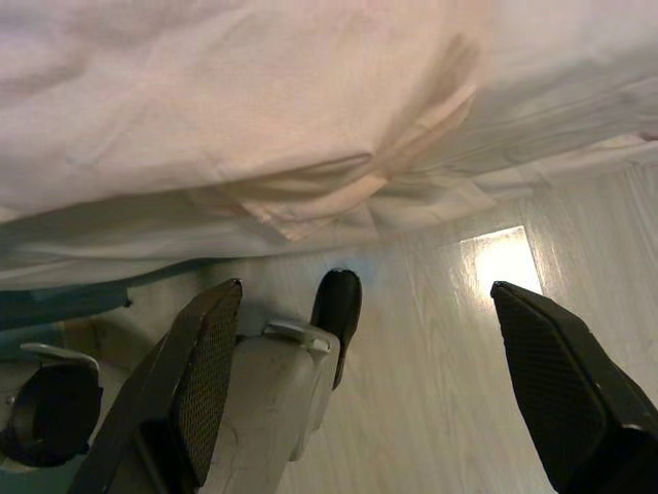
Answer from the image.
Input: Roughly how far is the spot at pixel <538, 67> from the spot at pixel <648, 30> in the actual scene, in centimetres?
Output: Just about 6.2 cm.
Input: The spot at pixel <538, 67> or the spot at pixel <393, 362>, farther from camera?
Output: The spot at pixel <393, 362> is further away.
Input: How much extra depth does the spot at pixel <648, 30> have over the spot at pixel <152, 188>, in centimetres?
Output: The spot at pixel <648, 30> is farther by 6.6 cm.
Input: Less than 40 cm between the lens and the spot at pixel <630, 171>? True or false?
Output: false
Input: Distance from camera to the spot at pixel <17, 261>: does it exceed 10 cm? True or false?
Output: true
